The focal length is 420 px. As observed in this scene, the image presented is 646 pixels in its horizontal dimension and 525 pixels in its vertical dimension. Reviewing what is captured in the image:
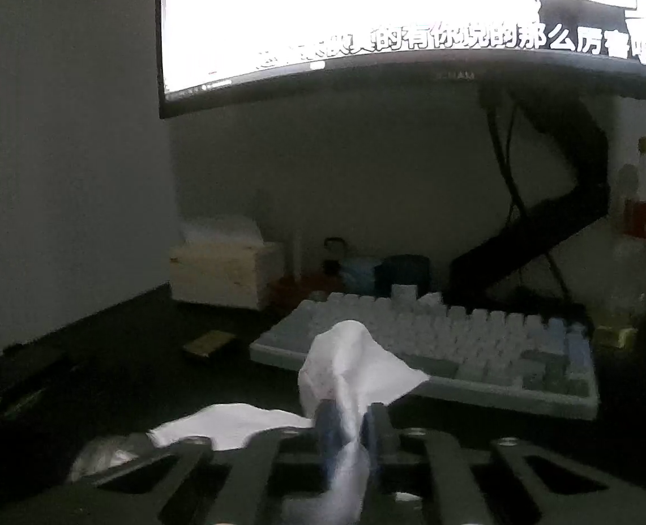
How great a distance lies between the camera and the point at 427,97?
1.865 ft

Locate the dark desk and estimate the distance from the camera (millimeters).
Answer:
(125, 363), 405 millimeters

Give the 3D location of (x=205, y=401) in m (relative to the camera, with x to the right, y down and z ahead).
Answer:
(-0.098, 0.112, 0.333)

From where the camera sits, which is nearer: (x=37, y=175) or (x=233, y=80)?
(x=233, y=80)

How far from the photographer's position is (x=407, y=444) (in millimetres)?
89

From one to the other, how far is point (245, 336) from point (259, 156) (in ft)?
1.166

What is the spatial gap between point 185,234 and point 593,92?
0.536m

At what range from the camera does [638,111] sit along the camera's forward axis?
43.6cm

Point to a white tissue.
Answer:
[351, 363]

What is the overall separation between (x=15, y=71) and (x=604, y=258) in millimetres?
1120

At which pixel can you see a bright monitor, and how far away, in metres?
(465,6), 0.300 metres

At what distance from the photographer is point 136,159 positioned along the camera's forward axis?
0.794m

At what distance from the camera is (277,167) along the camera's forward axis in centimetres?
69.6

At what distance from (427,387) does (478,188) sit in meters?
0.336

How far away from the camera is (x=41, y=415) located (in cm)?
30.3

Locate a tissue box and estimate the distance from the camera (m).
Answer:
(227, 267), 0.545 m

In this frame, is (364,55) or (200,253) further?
(200,253)

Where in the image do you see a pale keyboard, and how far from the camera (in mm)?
(465, 346), 370 mm

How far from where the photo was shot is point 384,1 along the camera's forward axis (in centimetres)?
32.6

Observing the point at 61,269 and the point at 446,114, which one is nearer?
the point at 446,114

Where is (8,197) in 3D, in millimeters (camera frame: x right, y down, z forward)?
(-666, -159, 735)

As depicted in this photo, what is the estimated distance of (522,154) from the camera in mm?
526
